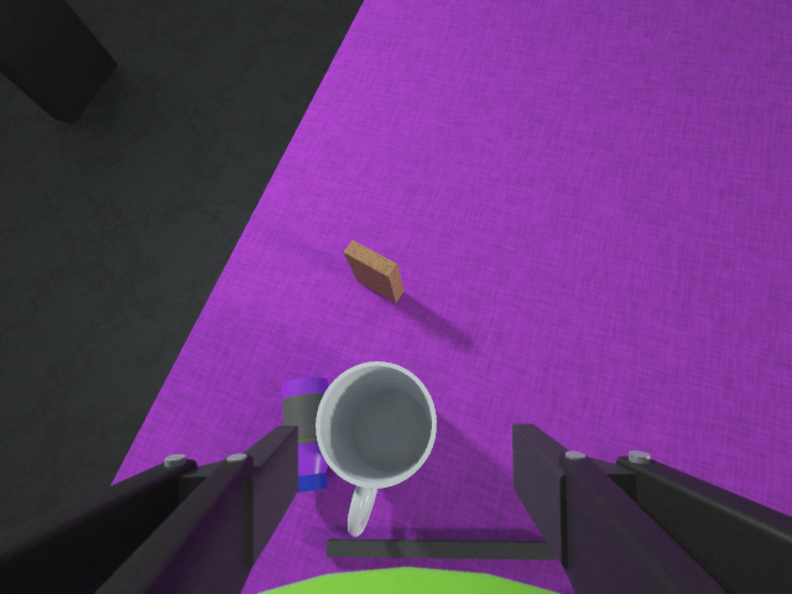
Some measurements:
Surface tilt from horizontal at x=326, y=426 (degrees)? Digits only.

88

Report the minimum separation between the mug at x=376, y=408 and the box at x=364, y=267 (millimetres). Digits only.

86

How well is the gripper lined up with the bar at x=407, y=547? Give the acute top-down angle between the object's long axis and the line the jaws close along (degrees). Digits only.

0

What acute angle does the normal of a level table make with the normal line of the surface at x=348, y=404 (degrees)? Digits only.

87

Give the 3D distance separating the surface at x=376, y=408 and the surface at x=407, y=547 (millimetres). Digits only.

123

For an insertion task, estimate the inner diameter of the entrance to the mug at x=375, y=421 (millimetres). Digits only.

86

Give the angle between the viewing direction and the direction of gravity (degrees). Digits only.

21

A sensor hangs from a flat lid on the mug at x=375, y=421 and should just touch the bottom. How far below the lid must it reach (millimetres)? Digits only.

100

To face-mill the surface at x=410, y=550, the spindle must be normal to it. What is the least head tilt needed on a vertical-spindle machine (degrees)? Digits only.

0

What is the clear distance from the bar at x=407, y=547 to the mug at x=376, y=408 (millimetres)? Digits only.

27

